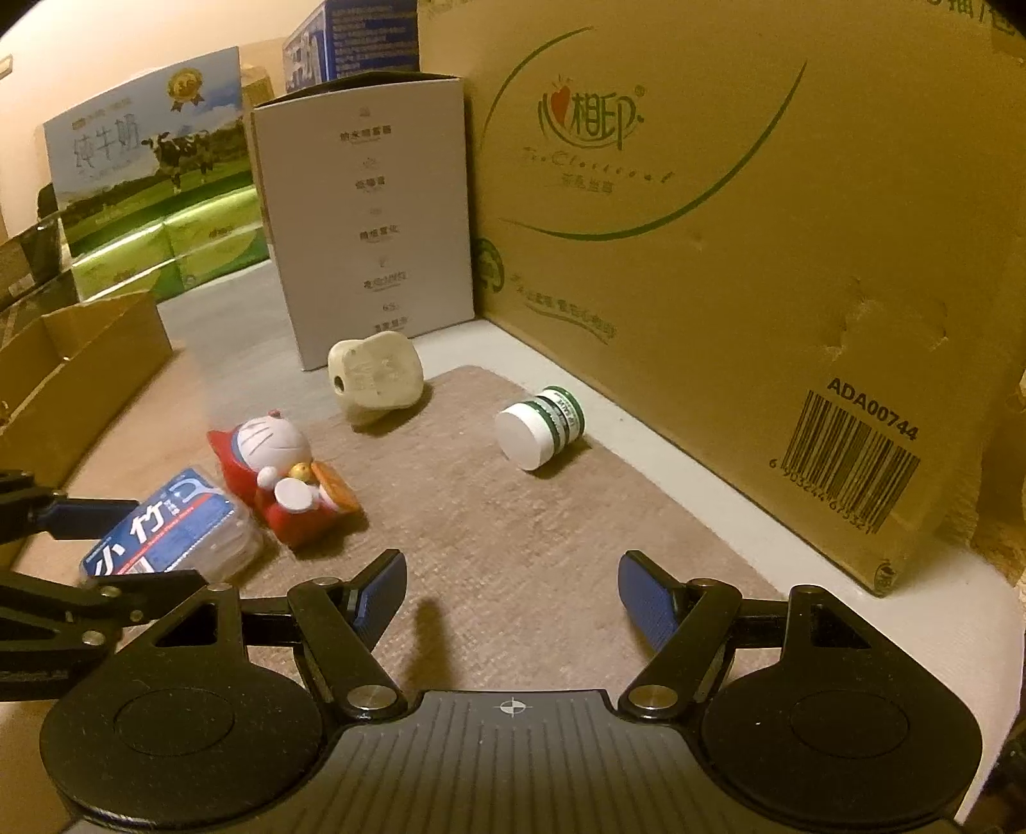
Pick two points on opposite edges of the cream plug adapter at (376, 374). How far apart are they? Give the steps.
Real size ≈ 4.1 cm
Edges: (362, 339), (392, 411)
Size in pixels = √((392 - 362)² + (411 - 339)²) = 78 px
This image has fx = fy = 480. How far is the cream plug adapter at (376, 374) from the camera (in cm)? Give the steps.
Depth = focal length · real size / size in pixels = 480 · 4.1 / 78 = 25.2 cm
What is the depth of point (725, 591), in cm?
8.8
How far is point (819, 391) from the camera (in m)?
0.154
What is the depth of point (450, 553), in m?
0.192
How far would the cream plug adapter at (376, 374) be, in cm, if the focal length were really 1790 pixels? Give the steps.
Depth = focal length · real size / size in pixels = 1790 · 4.1 / 78 = 94.1 cm
